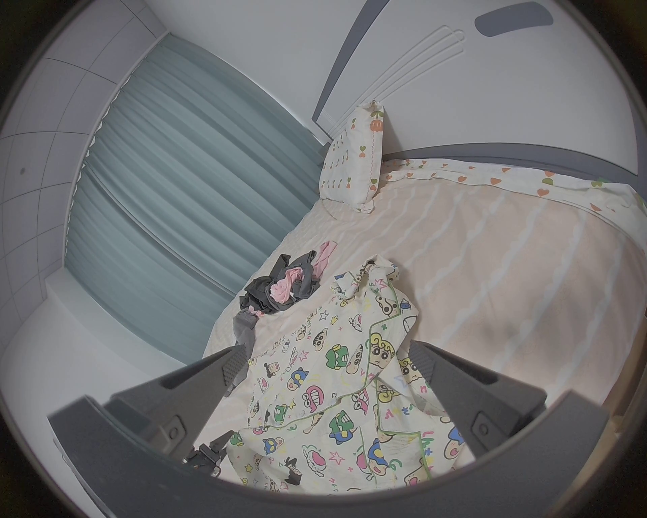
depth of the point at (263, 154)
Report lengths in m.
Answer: Around 1.321 m
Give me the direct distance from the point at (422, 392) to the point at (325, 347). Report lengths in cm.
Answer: Around 21.2 cm
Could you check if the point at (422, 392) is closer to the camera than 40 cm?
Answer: Yes
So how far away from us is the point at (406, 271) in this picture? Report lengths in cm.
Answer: Around 31.6 cm
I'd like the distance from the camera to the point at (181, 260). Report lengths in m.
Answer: Around 1.446 m
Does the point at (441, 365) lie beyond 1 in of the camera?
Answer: Yes
